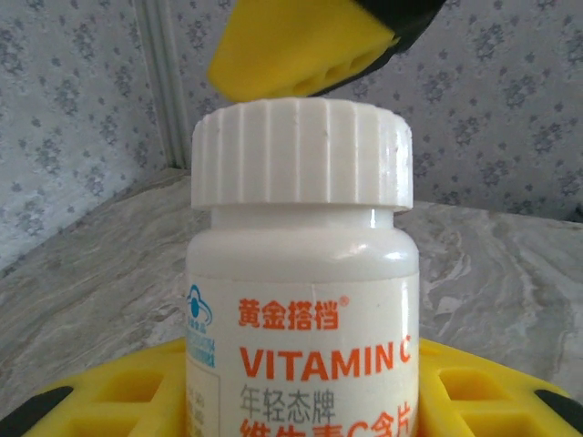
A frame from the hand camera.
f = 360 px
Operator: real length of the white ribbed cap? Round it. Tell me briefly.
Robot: I make the white ribbed cap about 4 cm.
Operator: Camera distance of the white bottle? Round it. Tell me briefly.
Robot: I'd estimate 5 cm.
